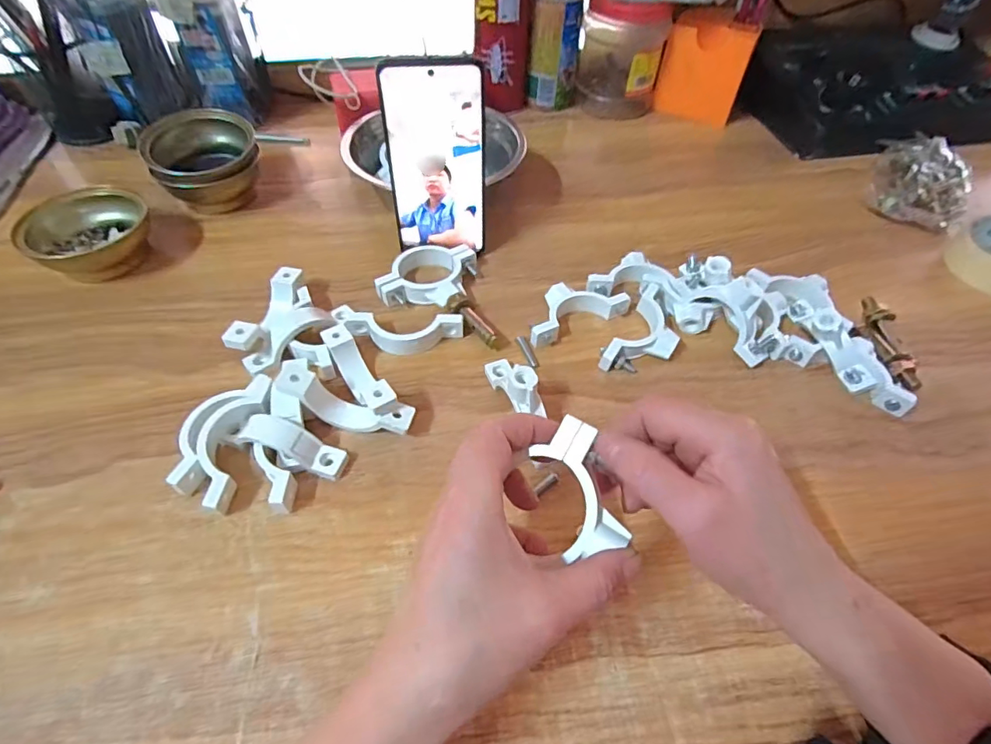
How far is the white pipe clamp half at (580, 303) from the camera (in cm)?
41.5
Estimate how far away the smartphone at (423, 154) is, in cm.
40.4
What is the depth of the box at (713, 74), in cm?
62.2
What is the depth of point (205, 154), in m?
0.466
